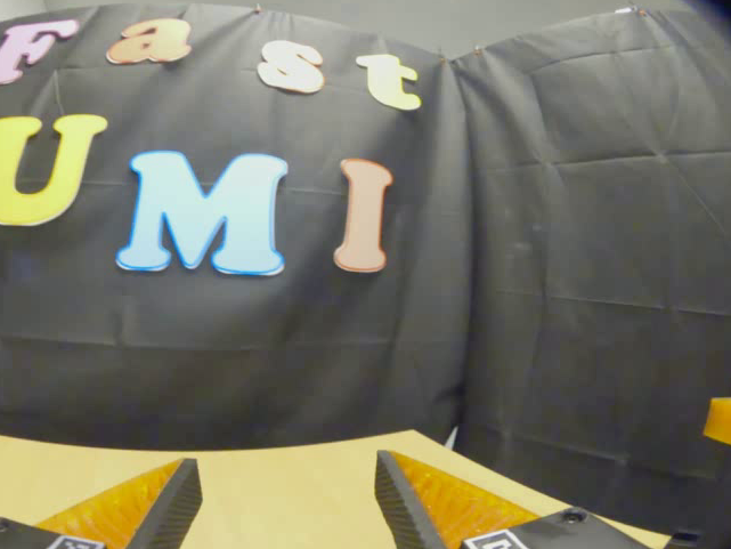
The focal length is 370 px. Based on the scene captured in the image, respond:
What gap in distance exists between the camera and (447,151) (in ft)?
4.089

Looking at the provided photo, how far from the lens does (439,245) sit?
47.03 inches

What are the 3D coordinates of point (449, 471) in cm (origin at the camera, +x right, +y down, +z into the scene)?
(20.7, 47.2, 67.2)

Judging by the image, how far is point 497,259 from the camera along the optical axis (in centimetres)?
115.6

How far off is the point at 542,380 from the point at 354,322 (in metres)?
0.608

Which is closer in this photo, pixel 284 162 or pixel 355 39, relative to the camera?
pixel 284 162

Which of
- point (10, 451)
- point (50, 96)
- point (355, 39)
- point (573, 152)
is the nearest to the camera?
point (10, 451)

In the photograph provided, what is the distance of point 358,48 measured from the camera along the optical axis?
116.8 centimetres

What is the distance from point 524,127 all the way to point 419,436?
45.47 inches

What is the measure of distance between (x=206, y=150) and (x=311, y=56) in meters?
0.582

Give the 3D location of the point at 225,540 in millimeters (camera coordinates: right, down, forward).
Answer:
(-171, 427, 356)

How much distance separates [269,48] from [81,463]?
55.67 inches

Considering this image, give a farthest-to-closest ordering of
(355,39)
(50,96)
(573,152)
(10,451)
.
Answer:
(355,39) > (573,152) > (50,96) > (10,451)

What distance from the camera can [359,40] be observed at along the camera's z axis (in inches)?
46.50

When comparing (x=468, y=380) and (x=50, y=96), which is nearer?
(x=50, y=96)

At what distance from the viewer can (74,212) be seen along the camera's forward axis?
2.226 feet

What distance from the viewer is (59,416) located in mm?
602

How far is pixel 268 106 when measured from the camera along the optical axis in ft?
3.152

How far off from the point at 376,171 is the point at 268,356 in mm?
709

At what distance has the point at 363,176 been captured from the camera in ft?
3.566

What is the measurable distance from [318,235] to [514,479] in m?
1.052

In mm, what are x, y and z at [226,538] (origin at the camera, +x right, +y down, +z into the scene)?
(-171, 427, 361)
